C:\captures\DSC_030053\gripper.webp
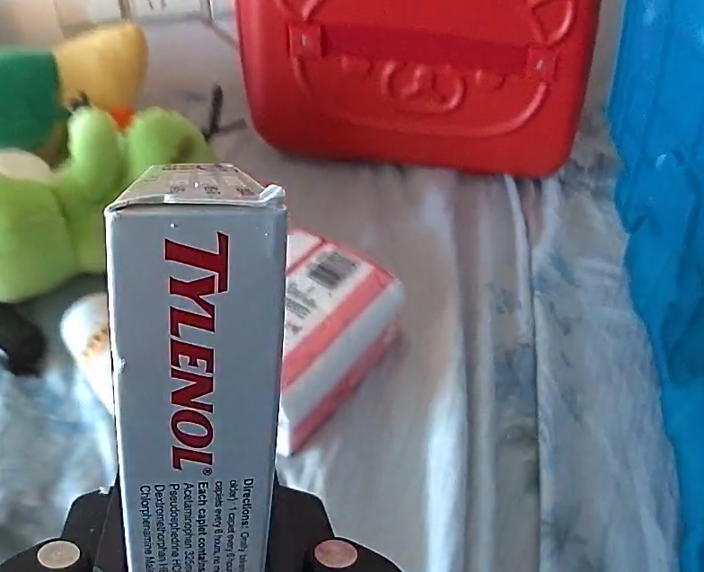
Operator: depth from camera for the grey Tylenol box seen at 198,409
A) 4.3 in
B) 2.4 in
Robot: B)
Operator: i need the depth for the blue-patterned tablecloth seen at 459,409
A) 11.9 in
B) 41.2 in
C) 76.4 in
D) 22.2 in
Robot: A)
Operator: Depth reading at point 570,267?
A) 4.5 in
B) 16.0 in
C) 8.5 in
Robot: B)
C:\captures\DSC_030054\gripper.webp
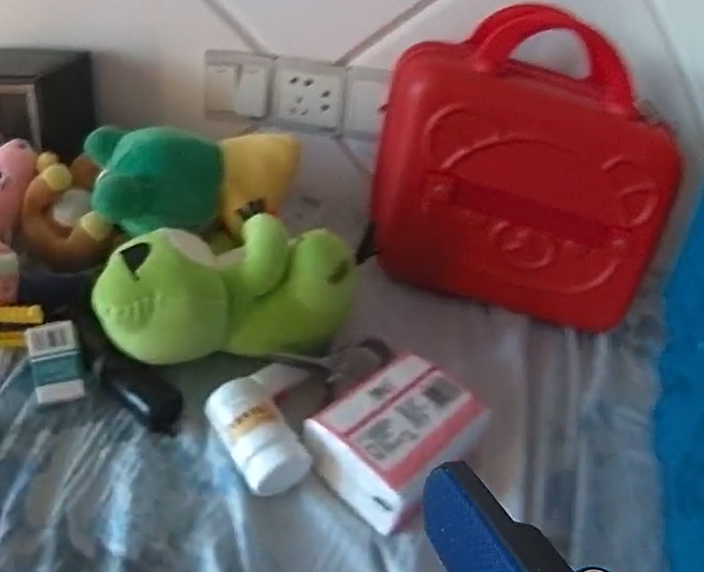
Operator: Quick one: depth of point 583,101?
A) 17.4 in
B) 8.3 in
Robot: A)
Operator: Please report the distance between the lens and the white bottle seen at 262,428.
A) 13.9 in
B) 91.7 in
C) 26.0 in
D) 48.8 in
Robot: A)
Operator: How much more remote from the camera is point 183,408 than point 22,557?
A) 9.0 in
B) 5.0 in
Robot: B)
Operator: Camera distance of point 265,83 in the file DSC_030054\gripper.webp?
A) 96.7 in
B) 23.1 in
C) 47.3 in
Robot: B)
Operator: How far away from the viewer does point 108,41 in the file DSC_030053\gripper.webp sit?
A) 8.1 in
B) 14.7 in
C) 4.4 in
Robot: B)
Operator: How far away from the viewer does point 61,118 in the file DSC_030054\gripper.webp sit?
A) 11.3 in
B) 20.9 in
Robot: B)
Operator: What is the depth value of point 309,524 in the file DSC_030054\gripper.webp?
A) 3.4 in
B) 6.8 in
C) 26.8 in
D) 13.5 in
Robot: D)
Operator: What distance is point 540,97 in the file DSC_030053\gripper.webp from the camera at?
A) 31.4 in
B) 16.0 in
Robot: B)
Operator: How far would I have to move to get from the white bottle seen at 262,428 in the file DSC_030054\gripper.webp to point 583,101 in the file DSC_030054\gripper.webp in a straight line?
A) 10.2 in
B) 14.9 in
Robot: B)
